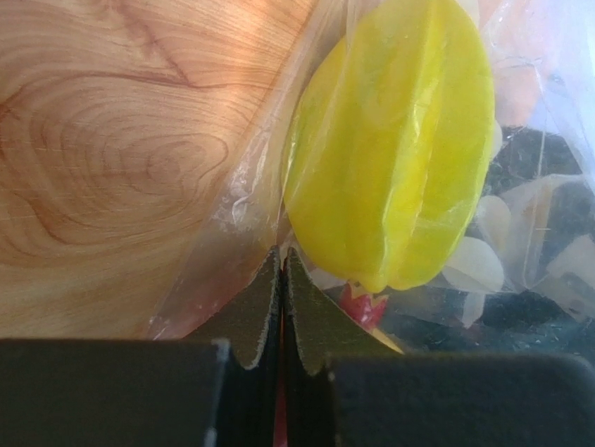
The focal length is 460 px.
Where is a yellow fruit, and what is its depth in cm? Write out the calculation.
Position in the image: (393, 121)
Opposite edges: (332, 273), (457, 3)
Span in pixels = sqrt((457 - 332)^2 + (273 - 3)^2) = 298 px
Physical span: about 8.8 cm
Depth = focal length * physical span / span in pixels = 460 * 8.8 / 298 = 13.6 cm
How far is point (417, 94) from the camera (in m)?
0.125
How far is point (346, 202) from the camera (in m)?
0.133
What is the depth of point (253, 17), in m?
0.110
